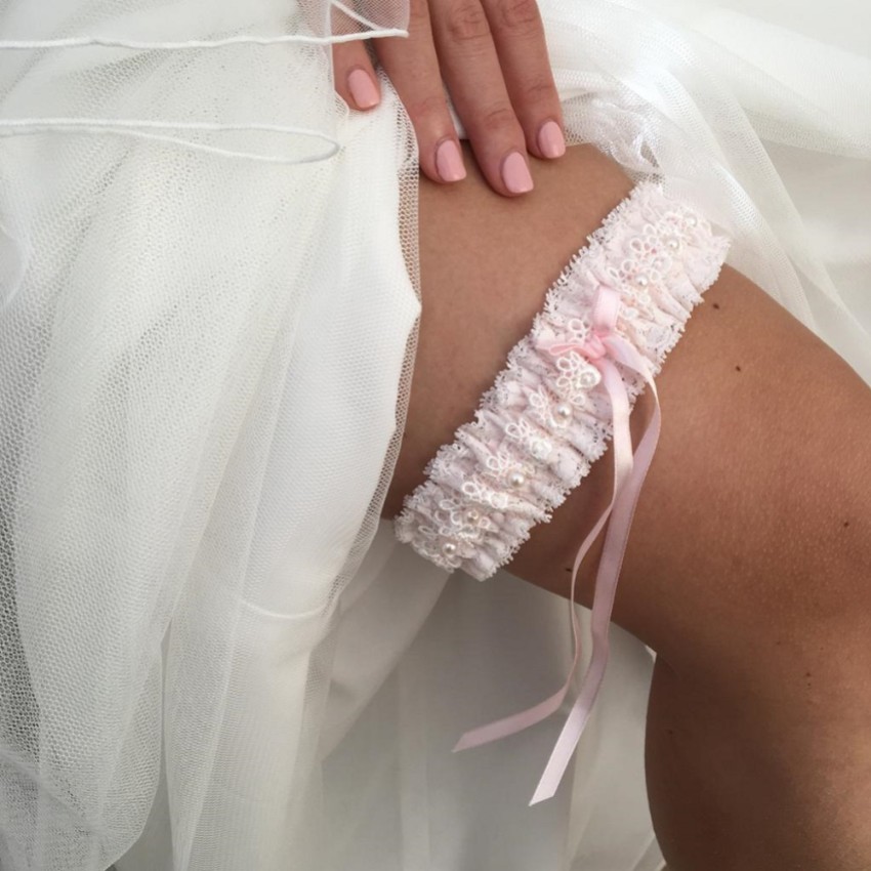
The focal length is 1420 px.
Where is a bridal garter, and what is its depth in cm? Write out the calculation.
Pixel: (569, 423)
Opposite edges: (461, 746), (656, 188)
Size in the image = sqrt((656 - 461)^2 + (746 - 188)^2) = 591 px
Real size: about 19.6 cm
Depth = focal length * real size / size in the image = 1420 * 19.6 / 591 = 47.1 cm
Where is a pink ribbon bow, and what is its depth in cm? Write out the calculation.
Pixel: (614, 543)
Opposite edges: (544, 797), (618, 293)
Size in the image = sqrt((618 - 544)^2 + (797 - 293)^2) = 509 px
Real size: about 16.9 cm
Depth = focal length * real size / size in the image = 1420 * 16.9 / 509 = 47.1 cm
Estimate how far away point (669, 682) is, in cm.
53.6
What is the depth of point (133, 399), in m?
0.436
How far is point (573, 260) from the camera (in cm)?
47.6
